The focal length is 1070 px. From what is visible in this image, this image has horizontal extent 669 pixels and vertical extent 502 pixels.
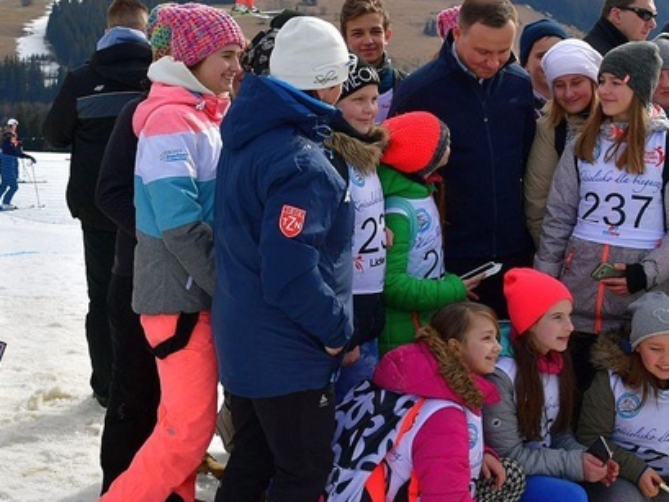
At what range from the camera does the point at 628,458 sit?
3.83 meters

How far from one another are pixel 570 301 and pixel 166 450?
1501mm

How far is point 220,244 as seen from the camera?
3.35m

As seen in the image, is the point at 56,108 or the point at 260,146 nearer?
the point at 260,146

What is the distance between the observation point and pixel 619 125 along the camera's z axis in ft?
13.3

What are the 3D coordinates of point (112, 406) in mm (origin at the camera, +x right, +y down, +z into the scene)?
(-836, 583, 4099)

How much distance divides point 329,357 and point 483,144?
124cm

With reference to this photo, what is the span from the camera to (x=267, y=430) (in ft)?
10.9

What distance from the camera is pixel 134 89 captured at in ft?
16.3

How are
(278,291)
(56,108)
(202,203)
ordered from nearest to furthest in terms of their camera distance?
(278,291), (202,203), (56,108)

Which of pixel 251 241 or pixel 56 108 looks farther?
pixel 56 108

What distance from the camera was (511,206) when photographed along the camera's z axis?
4227 mm

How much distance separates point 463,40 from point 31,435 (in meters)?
2.69

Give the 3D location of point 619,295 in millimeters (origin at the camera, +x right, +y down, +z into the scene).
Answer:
(1080, 168, 4057)

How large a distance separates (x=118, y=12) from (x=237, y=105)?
2548mm

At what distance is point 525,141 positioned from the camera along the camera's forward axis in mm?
4253

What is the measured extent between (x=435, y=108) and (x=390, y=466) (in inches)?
55.7

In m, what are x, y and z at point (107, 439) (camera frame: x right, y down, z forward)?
(-0.86, 0.71, 4.11)

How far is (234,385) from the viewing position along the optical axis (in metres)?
3.30

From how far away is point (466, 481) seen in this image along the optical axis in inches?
134

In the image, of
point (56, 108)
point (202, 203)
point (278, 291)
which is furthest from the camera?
point (56, 108)

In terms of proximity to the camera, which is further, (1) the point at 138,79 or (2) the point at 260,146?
(1) the point at 138,79

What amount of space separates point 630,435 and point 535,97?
149 cm
